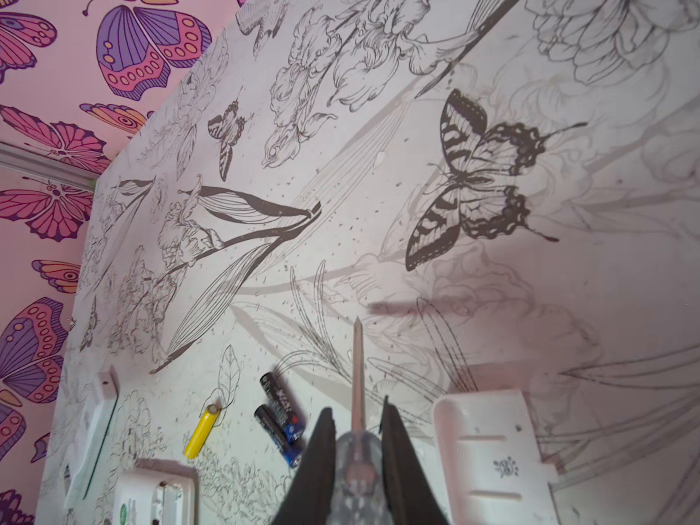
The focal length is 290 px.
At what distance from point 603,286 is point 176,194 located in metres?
0.407

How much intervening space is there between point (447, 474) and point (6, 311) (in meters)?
0.804

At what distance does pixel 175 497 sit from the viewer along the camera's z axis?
0.765ft

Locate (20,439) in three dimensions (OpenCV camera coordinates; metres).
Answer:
(-0.587, 0.296, 0.549)

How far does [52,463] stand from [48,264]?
13.89 inches

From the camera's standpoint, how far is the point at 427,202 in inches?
6.04

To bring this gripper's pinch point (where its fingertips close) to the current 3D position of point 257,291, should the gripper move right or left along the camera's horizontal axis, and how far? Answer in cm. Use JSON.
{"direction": "left", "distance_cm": 7.2}

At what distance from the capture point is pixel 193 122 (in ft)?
1.214

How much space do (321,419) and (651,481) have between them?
0.105 metres

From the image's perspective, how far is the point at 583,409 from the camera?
0.338 ft

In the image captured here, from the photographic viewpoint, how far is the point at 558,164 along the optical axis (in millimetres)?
119

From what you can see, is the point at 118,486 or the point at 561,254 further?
the point at 118,486

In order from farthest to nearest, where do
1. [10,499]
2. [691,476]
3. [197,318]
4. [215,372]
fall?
1. [10,499]
2. [197,318]
3. [215,372]
4. [691,476]

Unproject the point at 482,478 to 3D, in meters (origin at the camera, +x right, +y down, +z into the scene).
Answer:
(0.053, 0.081, 0.119)

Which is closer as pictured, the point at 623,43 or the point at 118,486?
the point at 623,43

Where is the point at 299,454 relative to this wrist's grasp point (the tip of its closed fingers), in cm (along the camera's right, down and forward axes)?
(-3.0, 5.4, 7.7)

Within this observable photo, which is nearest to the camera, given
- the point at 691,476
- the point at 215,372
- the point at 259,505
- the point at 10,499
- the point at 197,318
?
the point at 691,476

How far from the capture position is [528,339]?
0.116m

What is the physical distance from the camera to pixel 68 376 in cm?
52.5

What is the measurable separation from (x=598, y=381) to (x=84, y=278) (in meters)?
0.744

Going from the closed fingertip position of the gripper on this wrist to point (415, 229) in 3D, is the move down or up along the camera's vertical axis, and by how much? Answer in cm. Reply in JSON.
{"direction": "up", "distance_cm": 6.5}

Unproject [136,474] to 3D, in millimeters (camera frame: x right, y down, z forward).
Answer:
(-193, 180, 277)

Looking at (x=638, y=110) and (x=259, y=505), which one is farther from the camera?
(x=259, y=505)

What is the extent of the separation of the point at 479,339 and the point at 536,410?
3.0 cm

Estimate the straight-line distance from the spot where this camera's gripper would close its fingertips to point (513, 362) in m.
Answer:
0.069

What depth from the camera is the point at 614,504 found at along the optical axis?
3.73 inches

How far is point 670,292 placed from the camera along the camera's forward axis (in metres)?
0.094
